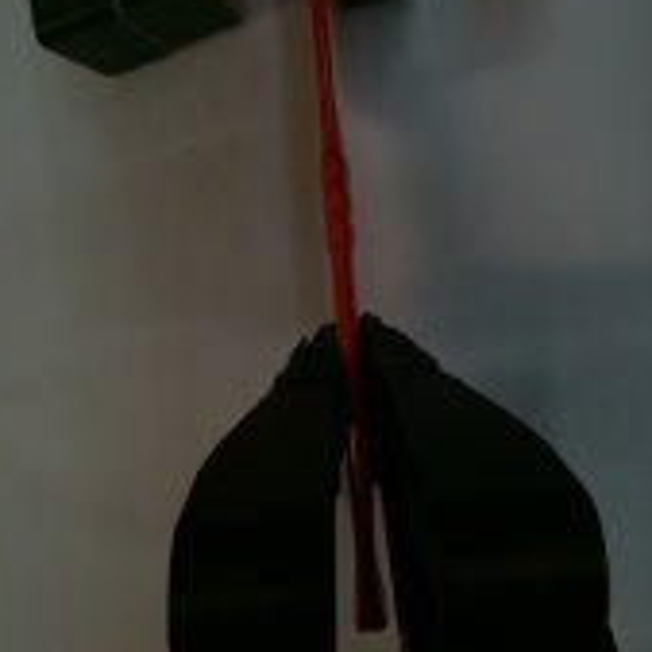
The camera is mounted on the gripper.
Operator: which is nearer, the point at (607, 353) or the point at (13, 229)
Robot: point at (607, 353)
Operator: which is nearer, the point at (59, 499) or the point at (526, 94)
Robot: point at (526, 94)
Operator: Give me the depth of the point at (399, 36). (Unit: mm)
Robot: 168
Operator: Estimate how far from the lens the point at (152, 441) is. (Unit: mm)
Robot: 193
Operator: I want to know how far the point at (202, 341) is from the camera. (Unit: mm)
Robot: 187
